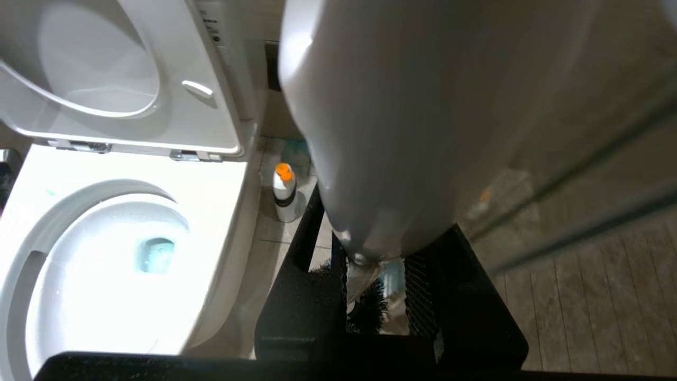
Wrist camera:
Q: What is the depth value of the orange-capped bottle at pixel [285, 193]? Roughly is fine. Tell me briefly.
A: 884 mm from the camera.
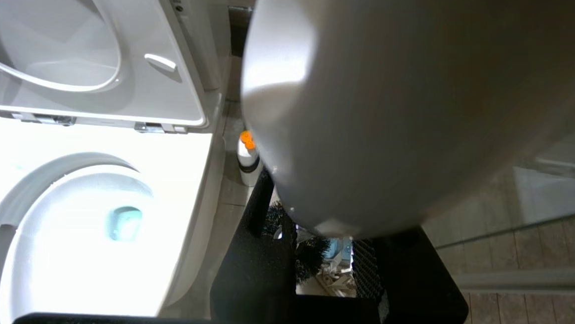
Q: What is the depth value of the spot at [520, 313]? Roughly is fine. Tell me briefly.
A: 911 mm from the camera.
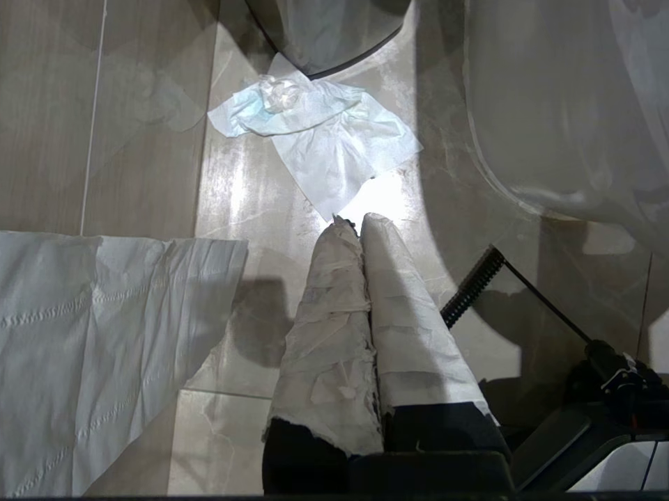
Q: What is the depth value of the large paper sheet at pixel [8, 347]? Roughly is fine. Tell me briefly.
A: 119 mm from the camera.
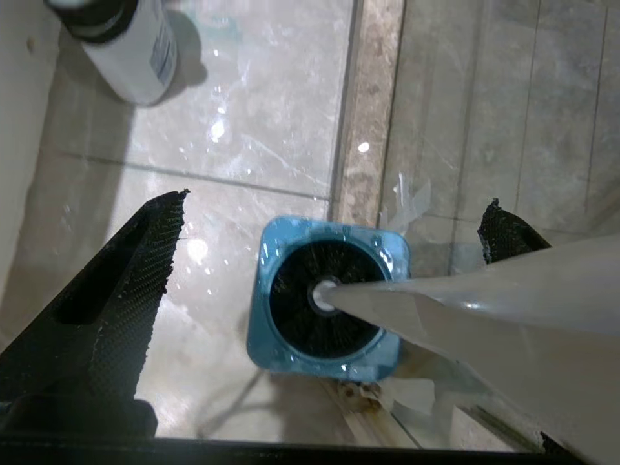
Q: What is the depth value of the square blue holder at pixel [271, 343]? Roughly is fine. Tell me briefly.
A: 270 mm from the camera.
